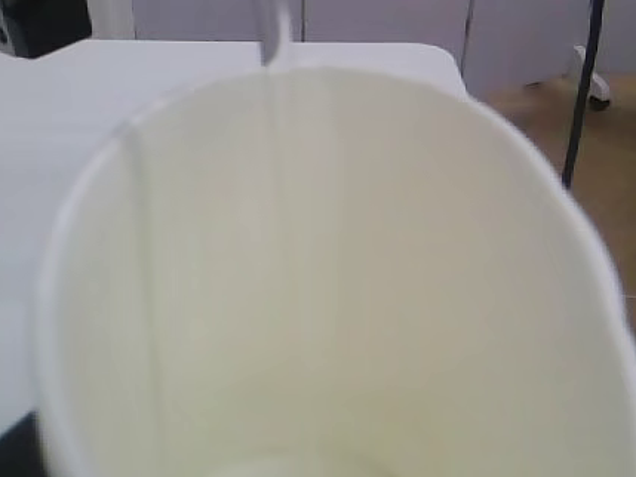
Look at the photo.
Q1. From the camera's point of view, which is nearer: point (107, 91) or point (12, 388)? Reply in plain English.
A1. Point (12, 388) is closest.

Q2. Of the two, point (629, 135) and point (94, 99), which one is farther back? Reply in plain English.
A2. I'd go with point (629, 135).

Q3. Along the viewing direction, how far away is point (501, 25)? Reply in plain English.
A3. Depth: 6.8 feet.

Q4. Estimate the distance between the camera and point (607, 99). Reply in plain English.
A4. 7.8 feet, roughly.

Q5. So how far away from us is point (463, 19) in this picture? Reply in plain English.
A5. Somewhere near 6.6 feet.

